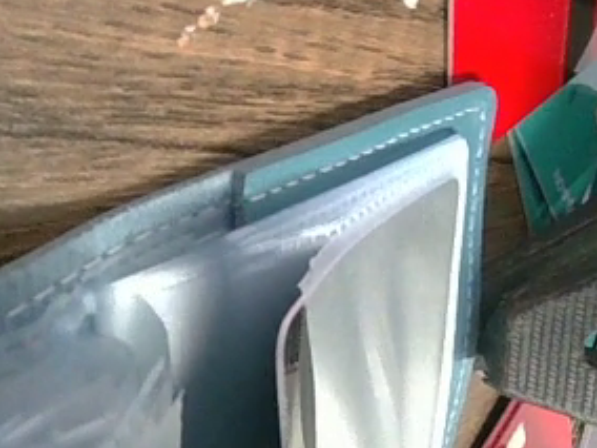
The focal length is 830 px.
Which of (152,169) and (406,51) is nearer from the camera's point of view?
(152,169)

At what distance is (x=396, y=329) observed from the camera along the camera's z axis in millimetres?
120

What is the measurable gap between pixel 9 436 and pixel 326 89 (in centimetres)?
5.2

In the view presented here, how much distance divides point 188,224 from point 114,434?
0.02 meters

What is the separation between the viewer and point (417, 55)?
0.11 m

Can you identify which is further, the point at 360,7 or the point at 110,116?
the point at 360,7

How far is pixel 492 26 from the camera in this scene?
126mm

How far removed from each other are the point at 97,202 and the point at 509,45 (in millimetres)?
83

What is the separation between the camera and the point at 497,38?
127mm

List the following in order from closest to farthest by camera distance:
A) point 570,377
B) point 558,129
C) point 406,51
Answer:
point 406,51
point 570,377
point 558,129

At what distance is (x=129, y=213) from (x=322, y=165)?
0.03 metres

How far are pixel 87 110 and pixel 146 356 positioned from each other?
0.080 ft

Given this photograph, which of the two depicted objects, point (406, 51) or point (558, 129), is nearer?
point (406, 51)

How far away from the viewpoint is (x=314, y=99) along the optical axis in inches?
3.73

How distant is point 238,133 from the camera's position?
0.09m

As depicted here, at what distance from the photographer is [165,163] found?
0.08m

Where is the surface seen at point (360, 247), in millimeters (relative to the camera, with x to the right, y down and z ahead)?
(8, 3, 106)

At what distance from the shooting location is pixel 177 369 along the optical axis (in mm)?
82

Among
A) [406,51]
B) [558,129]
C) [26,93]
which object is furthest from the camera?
[558,129]

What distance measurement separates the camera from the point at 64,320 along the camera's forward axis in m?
0.07

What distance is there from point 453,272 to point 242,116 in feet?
0.19

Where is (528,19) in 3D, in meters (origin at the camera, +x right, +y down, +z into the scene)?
(0.037, -0.033, 0.135)

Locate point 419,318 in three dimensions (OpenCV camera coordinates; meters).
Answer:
(0.018, 0.014, 0.125)
